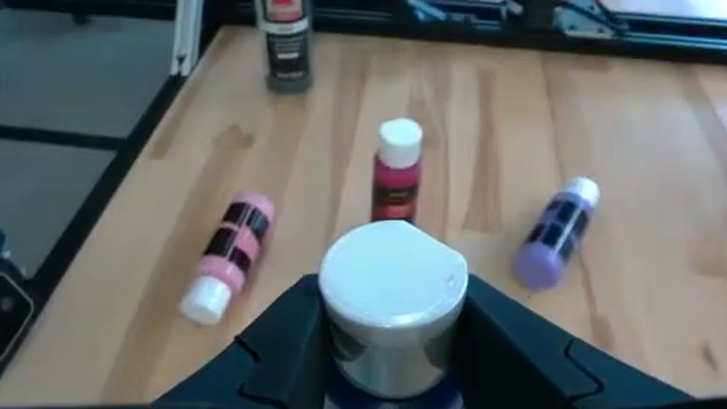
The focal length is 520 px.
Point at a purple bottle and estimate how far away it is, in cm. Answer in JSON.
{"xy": [555, 235], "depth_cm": 35.8}
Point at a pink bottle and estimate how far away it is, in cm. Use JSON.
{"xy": [232, 251], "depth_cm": 34.9}
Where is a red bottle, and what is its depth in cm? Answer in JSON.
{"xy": [396, 160], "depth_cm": 33.3}
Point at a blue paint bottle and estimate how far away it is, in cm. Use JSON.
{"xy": [393, 275], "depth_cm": 9.4}
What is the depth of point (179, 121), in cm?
49.3
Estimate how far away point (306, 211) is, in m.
0.42
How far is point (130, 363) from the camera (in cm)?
32.6
